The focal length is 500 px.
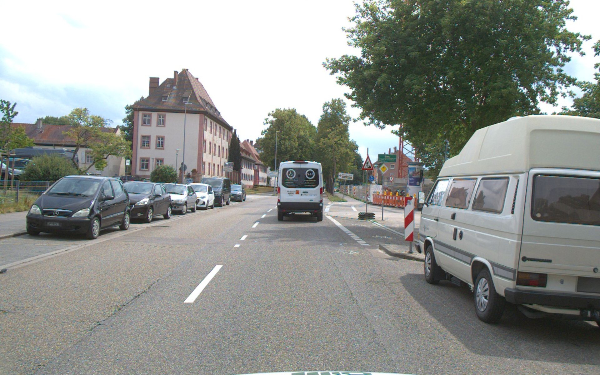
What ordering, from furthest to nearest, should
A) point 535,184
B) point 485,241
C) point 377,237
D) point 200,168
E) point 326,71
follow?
1. point 200,168
2. point 326,71
3. point 377,237
4. point 485,241
5. point 535,184

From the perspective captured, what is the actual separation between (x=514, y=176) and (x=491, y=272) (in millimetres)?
1146

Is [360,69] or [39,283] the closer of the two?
[39,283]

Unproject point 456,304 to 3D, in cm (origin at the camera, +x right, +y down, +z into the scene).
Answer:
(212, 160, 707)

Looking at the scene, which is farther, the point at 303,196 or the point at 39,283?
the point at 303,196

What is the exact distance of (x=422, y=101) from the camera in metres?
20.4

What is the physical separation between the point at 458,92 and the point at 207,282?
1369 cm

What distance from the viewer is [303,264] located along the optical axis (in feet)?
33.0

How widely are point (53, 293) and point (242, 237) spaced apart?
8026mm

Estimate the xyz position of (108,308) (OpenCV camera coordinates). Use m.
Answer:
(-2.45, 1.47, 6.29)

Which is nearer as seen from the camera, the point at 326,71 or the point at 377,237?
the point at 377,237

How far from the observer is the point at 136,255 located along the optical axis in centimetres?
1068

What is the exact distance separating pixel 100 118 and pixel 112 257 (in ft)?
71.8

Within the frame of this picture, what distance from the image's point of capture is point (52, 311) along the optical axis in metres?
6.04

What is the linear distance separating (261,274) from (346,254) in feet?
10.7

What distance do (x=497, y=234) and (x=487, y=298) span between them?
2.64 feet

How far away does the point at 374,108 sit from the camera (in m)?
19.3

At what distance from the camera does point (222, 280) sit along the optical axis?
26.9 feet

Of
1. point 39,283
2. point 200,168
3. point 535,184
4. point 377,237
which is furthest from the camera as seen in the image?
point 200,168

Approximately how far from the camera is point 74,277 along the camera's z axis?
8.17 m

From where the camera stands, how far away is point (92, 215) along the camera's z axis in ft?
42.8

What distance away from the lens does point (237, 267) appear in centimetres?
936

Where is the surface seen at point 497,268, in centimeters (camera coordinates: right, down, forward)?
(227, 94, 595)
